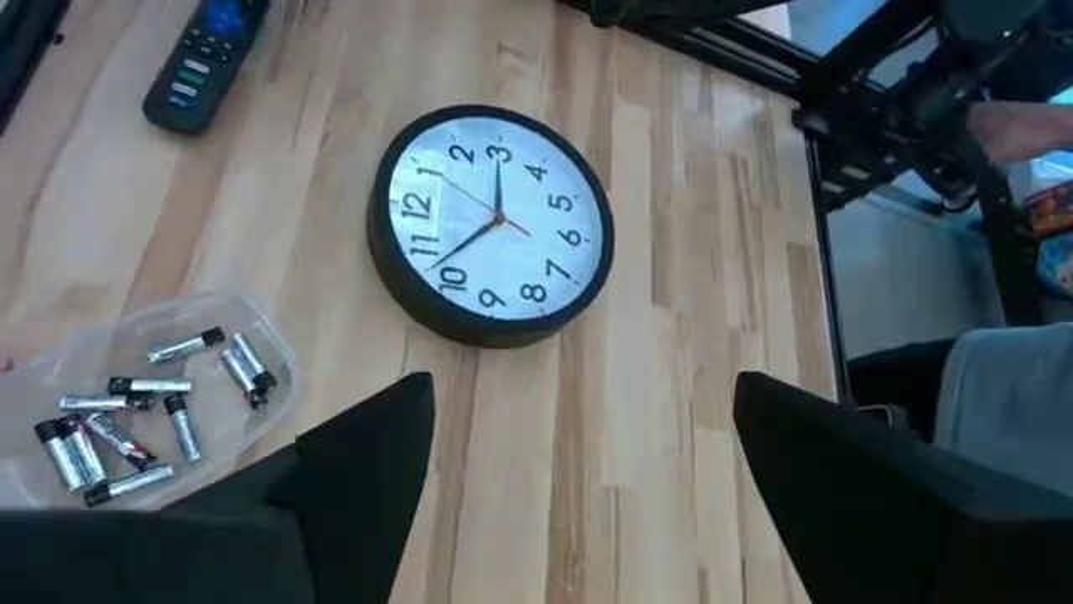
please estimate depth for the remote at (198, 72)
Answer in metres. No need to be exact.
0.43 m
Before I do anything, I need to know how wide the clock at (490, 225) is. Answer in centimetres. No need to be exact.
21 cm
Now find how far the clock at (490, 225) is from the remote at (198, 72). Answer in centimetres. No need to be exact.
26 cm
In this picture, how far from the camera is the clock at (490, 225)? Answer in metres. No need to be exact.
0.45 m
